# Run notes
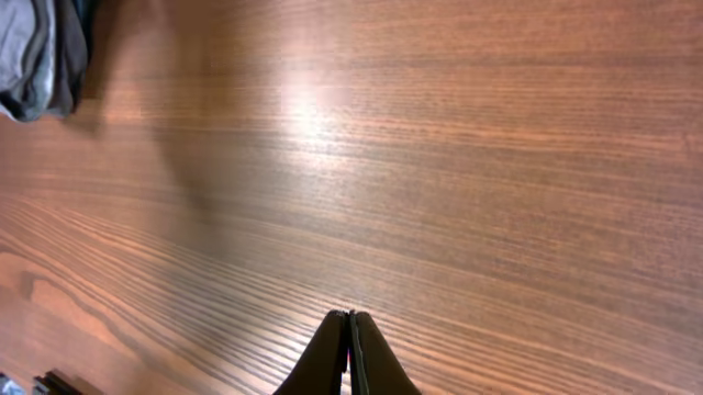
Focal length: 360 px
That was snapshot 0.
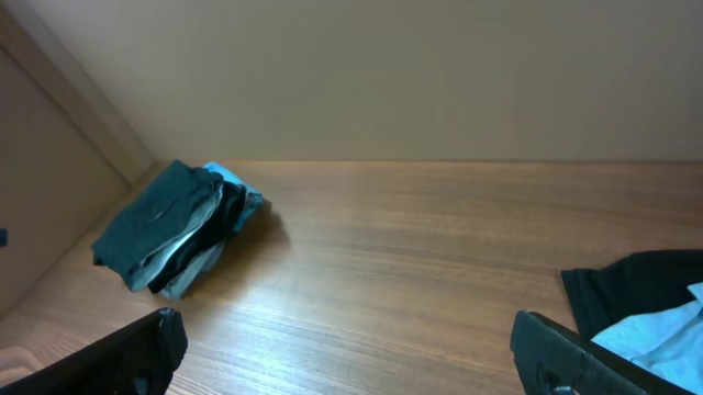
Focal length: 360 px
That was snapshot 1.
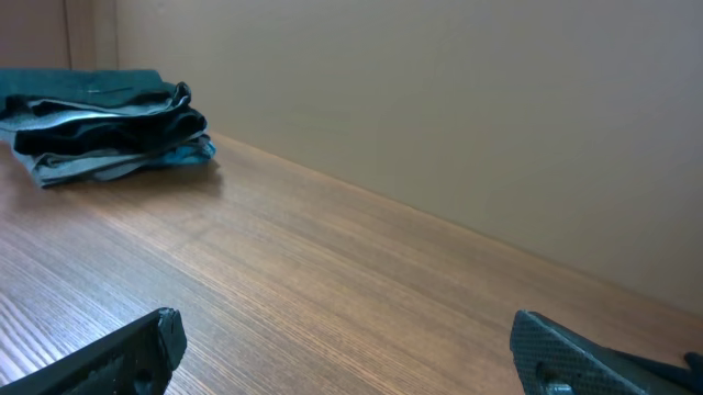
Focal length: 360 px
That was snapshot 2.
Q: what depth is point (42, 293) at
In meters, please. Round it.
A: 0.32
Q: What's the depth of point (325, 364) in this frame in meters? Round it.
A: 0.31
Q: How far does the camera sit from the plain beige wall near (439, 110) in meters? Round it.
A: 0.58
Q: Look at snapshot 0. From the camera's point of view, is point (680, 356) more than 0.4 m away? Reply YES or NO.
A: NO
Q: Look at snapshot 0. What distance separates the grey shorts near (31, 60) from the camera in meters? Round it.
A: 0.37
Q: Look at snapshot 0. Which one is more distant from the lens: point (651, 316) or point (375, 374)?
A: point (651, 316)
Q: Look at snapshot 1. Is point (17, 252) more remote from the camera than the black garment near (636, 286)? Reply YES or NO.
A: YES
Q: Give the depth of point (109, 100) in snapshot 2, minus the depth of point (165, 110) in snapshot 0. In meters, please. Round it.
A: 0.12
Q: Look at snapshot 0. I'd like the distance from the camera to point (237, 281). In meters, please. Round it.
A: 0.33
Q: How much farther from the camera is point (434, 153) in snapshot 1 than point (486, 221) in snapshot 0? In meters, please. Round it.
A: 0.47
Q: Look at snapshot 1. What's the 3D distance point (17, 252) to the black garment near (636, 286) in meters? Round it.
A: 1.14
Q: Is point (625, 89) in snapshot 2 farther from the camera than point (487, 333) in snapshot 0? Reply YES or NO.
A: YES
